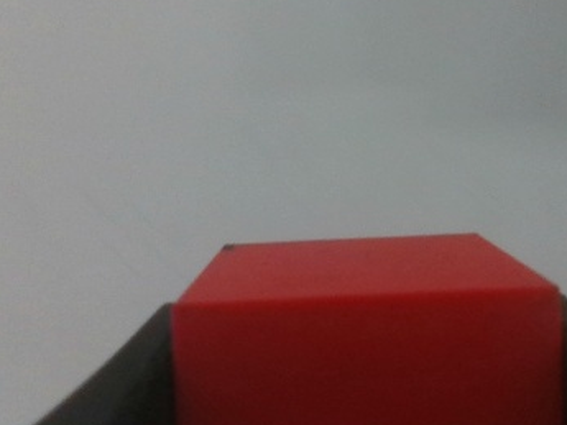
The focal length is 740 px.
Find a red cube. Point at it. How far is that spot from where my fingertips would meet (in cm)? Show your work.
Where the fingertips would meet: pixel (364, 359), depth ≈ 11.9 cm
Red cube: pixel (367, 348), depth ≈ 10.2 cm
Ahead = object depth − fingertip depth = 10.2 − 11.9 = -1.7 cm
Right of the fingertips ≈ 0.0 cm
Down from the fingertips ≈ -0.6 cm
Total distance = √(ahead² + right² + down²) = √((-1.7)² + 0.0² + (-0.6)²) = 1.8 cm
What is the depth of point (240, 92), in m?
0.249
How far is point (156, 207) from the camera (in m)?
0.244
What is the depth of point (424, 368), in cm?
10.2
